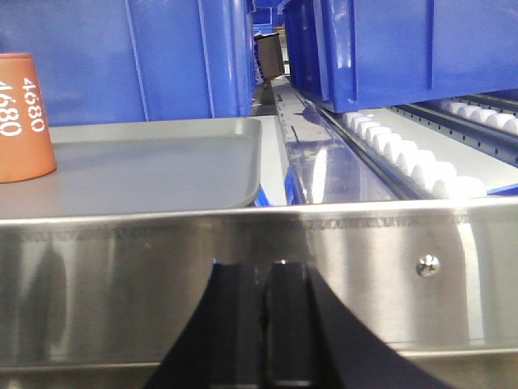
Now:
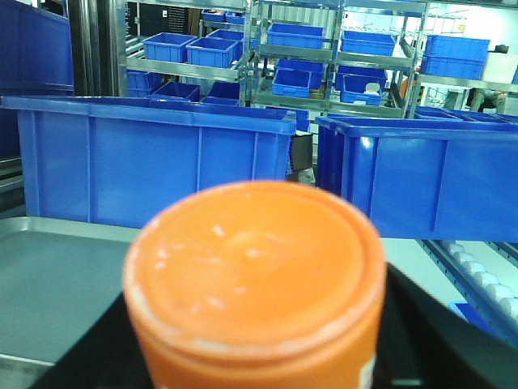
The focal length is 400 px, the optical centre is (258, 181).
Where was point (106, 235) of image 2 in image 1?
hidden
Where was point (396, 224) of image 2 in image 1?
[387, 88]
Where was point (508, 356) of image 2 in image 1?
on the gripper
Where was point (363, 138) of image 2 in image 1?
out of view
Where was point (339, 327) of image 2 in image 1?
out of view
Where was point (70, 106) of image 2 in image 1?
out of view
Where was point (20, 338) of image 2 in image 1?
out of view
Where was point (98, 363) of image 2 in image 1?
on the gripper
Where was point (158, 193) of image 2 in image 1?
[90, 80]
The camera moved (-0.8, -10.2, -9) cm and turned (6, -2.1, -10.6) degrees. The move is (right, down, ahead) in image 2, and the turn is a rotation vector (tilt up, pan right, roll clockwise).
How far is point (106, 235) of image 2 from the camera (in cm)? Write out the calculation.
In image 1: hidden, so can't triangulate
Depth by eye: about 50.9 cm
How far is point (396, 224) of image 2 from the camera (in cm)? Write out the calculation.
In image 1: (387, 88)
Lens distortion: small
Corrected for the turn = (387, 88) rotated by (-6, 2.1, 10.6) degrees = (412, 157)
Parallax in y = 157 - 224 = -67 px
Pixels from centre = 157 - 181 = -24 px
Depth = (focal length * move down - pixels from centre * move ahead) / parallax = (400 * (-10.2) - (-24) * (-9)) / (-67) = (-4080 - 216) / (-67) = -4296 / (-67) = 64.1 cm
